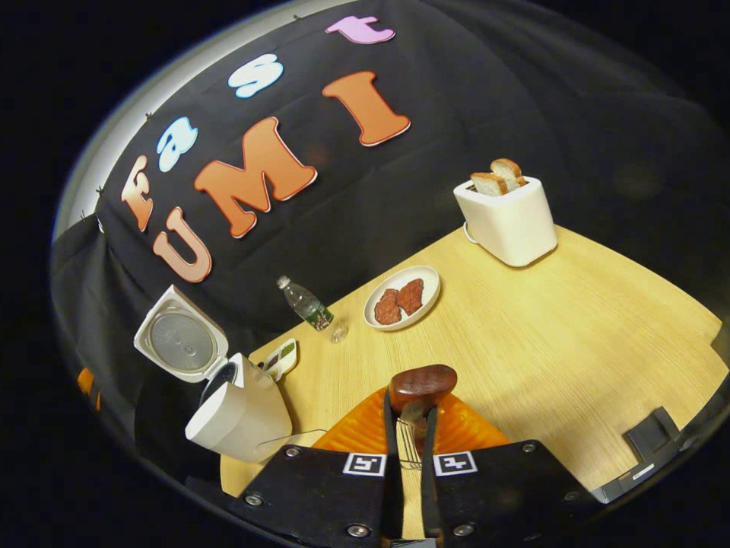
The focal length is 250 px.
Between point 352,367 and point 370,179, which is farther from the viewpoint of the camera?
point 370,179

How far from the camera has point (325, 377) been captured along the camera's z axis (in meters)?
0.485

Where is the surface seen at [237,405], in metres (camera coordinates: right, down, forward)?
(-0.227, 0.240, 0.309)

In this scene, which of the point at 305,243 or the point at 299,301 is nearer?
the point at 299,301

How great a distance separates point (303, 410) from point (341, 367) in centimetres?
14.2

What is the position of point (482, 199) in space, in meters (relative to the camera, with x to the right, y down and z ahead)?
(0.193, -0.147, 0.359)

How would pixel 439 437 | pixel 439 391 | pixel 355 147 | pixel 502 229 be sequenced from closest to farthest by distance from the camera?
pixel 439 437 → pixel 439 391 → pixel 502 229 → pixel 355 147

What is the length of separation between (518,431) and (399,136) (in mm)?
793

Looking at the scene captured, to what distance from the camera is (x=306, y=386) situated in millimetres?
495

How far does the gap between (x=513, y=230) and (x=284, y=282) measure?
480mm

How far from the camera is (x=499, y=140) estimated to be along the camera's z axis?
57.6 cm

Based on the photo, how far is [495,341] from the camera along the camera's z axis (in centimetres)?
30.2

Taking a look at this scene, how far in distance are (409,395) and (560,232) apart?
1.625 feet

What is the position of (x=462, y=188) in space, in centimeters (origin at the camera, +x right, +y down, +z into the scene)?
(20.8, -21.8, 47.7)

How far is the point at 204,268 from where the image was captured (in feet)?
2.728

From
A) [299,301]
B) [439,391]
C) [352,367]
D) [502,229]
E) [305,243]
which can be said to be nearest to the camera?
[439,391]

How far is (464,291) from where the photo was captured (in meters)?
0.439

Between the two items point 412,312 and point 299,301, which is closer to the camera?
point 412,312

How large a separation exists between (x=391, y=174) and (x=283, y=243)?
42.6cm

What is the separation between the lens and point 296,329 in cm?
80.9

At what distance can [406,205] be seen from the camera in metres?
0.709

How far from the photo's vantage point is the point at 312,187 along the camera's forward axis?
2.257ft

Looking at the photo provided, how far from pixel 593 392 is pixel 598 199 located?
76.5 centimetres
